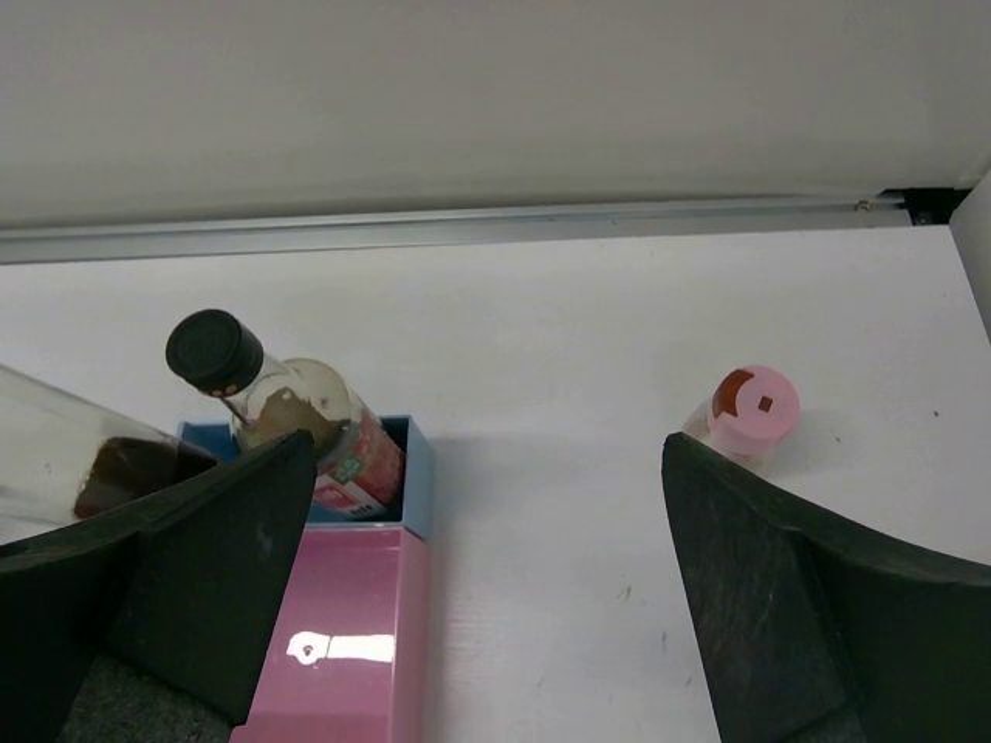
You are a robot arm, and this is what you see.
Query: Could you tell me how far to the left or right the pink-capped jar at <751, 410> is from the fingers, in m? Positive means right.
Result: +0.146
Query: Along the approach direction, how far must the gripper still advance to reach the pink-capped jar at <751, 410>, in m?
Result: 0.128
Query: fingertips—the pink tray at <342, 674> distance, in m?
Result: 0.342
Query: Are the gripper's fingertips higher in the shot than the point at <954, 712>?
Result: yes
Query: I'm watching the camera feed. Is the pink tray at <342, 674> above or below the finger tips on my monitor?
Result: below
